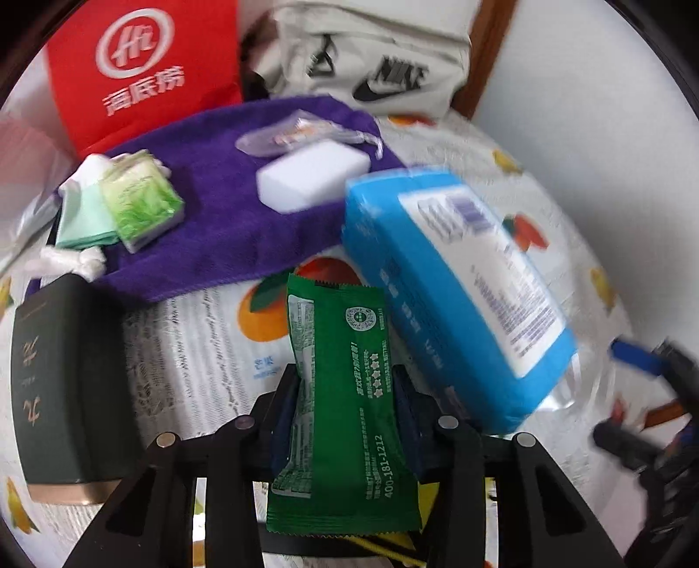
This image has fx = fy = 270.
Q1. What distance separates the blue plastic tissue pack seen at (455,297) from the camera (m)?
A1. 0.118 m

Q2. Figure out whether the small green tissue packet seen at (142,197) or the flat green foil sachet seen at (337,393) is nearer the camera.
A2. The flat green foil sachet

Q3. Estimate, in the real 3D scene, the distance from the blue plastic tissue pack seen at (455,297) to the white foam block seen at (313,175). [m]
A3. 0.126 m

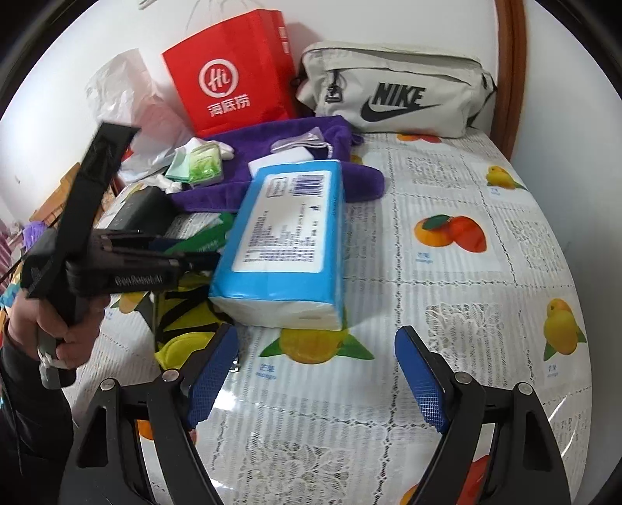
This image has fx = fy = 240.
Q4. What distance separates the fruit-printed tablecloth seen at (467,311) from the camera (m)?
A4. 0.170 m

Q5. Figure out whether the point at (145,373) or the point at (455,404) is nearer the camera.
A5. The point at (455,404)

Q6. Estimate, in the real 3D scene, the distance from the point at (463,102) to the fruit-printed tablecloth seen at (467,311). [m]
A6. 0.366 m

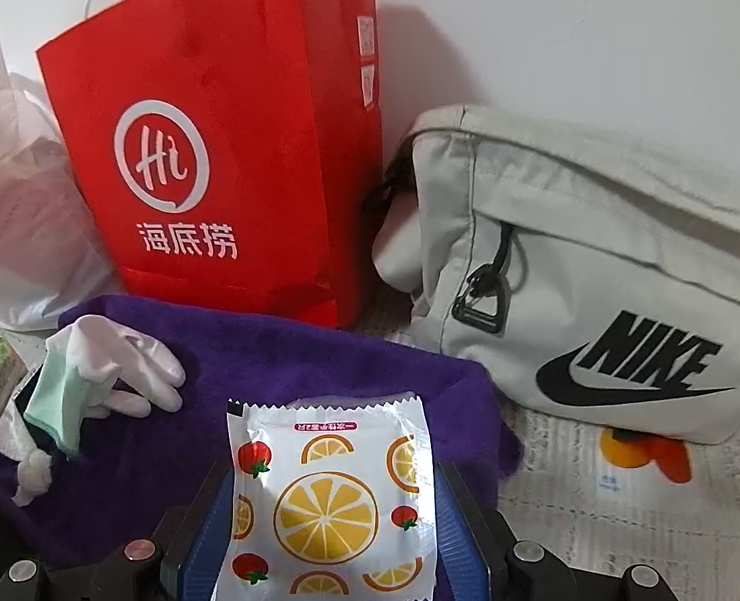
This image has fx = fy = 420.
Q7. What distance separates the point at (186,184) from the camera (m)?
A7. 0.248 m

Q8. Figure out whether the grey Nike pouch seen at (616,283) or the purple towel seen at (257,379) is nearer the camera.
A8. The grey Nike pouch

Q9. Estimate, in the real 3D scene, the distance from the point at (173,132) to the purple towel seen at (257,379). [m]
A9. 0.179 m

